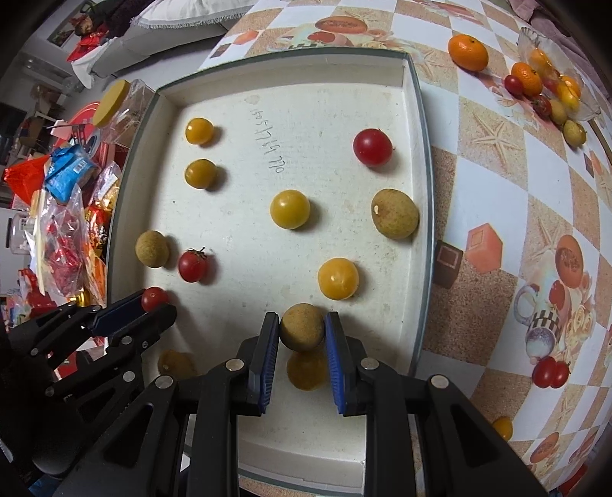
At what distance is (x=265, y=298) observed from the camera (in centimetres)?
14.0

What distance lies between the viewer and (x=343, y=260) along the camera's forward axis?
0.12 m

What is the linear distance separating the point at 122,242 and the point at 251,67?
170 millimetres

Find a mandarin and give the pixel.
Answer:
(467, 52)

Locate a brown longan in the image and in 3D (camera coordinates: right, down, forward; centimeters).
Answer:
[302, 332], at (0.1, 3.6, 11.4)

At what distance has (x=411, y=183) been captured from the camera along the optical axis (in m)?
0.12

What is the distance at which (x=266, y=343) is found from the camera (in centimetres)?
9.3

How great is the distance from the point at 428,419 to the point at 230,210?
0.15 m

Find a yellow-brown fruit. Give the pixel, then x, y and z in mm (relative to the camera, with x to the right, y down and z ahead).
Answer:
[306, 373], at (3, 60, 116)

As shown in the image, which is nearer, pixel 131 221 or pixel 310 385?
pixel 310 385

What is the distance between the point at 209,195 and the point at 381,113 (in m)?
0.13

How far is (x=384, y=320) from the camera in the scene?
126mm

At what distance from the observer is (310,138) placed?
0.459 feet

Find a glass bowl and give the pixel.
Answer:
[585,109]

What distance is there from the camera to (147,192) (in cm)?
16.7

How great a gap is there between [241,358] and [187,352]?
0.10 m

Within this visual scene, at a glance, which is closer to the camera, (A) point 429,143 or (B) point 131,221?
(A) point 429,143

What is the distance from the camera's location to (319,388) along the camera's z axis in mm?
132

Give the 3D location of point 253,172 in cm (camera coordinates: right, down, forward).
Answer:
(-3.2, -5.8, 14.7)

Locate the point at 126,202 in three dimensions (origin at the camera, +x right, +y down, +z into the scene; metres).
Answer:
(-0.141, -0.047, 0.147)

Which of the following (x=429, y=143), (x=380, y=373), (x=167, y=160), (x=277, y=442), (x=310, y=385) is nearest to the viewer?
(x=380, y=373)
